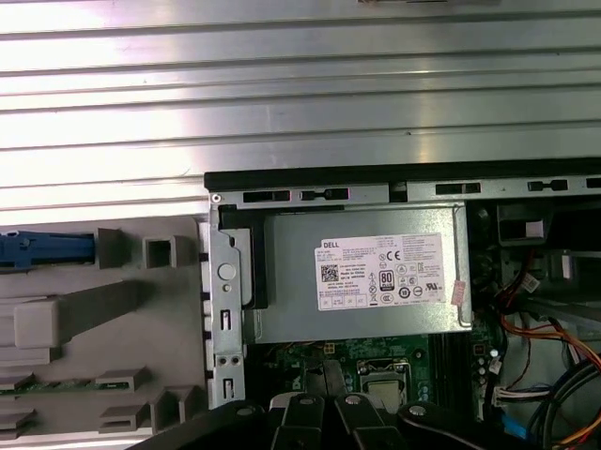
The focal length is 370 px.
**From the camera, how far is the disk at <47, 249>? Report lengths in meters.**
The disk at <47, 249> sits about 0.272 m away.

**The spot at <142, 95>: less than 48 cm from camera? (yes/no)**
yes

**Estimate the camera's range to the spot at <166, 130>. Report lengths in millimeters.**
383 mm or so.

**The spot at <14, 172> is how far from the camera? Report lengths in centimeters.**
The depth is 37.8 cm.

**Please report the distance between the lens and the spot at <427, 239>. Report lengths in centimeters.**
It's 22.4 cm away.

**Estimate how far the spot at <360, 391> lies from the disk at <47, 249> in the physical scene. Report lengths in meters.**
About 0.293 m.

